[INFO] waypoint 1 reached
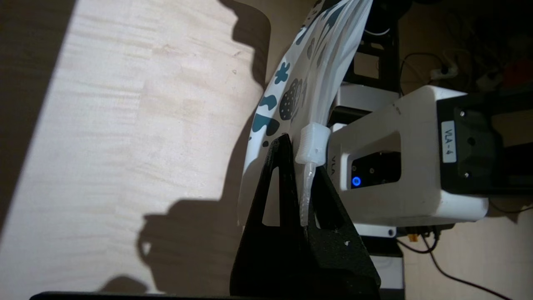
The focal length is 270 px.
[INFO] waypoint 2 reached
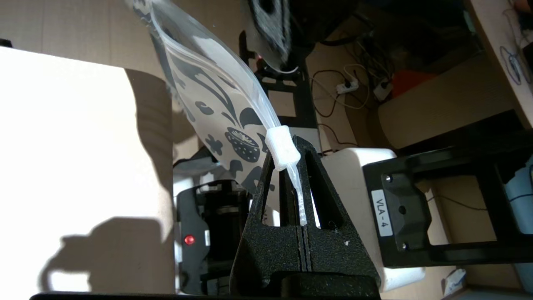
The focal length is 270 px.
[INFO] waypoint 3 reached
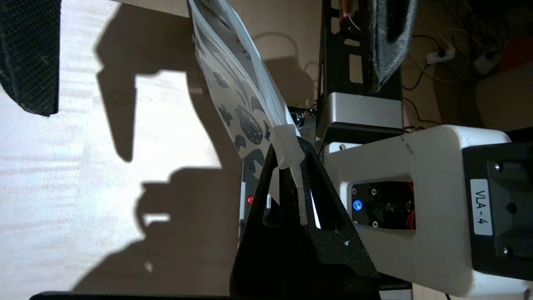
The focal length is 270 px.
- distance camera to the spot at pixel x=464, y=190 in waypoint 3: 20.5 centimetres.
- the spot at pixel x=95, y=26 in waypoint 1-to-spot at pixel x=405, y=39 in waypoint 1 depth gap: 113.0 centimetres.
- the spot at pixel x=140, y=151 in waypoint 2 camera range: 24.7 centimetres.
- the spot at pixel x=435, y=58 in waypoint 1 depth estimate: 142.8 centimetres.
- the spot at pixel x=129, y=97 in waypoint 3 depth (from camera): 22.4 centimetres.
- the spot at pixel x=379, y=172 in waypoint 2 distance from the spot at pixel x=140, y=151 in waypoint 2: 21.9 centimetres.
